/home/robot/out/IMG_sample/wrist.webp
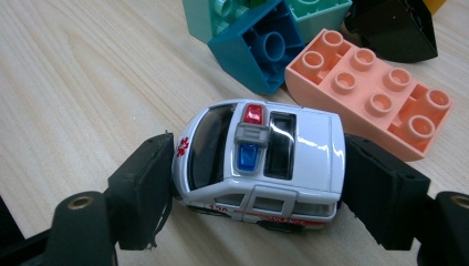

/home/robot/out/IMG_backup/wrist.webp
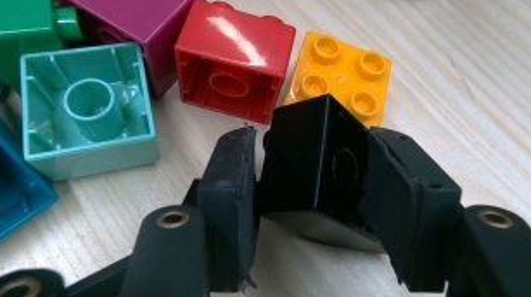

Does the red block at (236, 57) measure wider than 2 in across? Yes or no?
No.
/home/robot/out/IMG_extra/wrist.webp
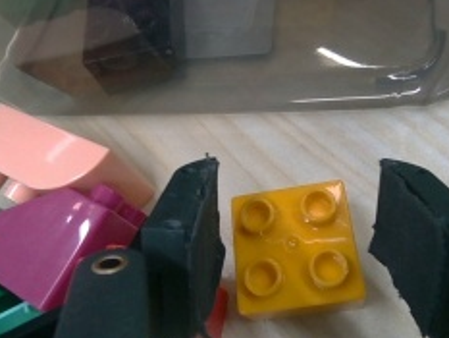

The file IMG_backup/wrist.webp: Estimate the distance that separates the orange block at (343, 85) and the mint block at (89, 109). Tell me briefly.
3.1 in
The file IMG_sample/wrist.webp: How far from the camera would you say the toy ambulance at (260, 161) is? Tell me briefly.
I'd say 2.9 in.
